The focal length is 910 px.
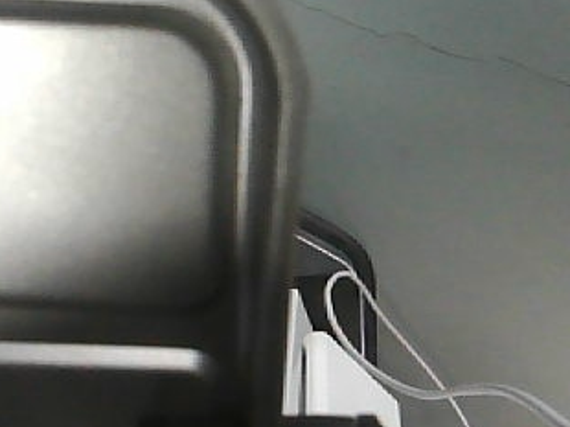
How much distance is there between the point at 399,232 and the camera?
98.7 cm

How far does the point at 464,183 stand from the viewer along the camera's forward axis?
0.970m

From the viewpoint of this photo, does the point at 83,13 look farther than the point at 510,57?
No

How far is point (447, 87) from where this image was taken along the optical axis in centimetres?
95.4

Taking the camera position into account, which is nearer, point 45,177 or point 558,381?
point 45,177

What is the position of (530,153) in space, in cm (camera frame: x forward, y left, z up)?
(96.0, -25.2, 6.1)

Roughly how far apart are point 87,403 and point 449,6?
87.0 cm

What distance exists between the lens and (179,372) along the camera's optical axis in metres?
0.131

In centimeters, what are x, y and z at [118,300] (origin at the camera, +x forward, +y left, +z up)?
(13.0, 2.4, -1.3)

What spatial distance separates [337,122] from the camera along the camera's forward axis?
1013 mm

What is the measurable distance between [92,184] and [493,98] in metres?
0.870

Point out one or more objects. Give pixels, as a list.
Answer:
- thin white cable [565, 426]

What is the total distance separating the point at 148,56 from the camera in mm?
120

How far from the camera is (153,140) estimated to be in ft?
0.404

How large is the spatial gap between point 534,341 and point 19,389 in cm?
90.5

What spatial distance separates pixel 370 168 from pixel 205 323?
87.0 cm

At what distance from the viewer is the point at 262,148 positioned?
122mm
